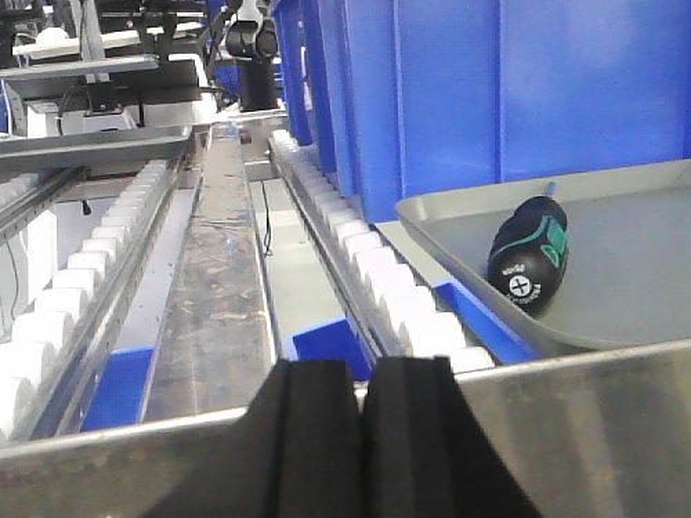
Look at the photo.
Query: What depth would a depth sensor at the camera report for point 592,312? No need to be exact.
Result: It's roughly 274 millimeters from the lens.
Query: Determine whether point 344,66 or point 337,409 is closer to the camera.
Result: I'd say point 337,409.
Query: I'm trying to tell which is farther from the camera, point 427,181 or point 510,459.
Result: The more distant is point 427,181.
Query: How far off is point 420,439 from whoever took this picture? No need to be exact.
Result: Close to 87 millimeters.
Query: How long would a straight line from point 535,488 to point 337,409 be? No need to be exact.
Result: Roughly 95 millimeters.
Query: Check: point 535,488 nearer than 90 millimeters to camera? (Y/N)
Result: N
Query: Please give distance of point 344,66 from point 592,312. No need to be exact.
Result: Roughly 230 millimeters.
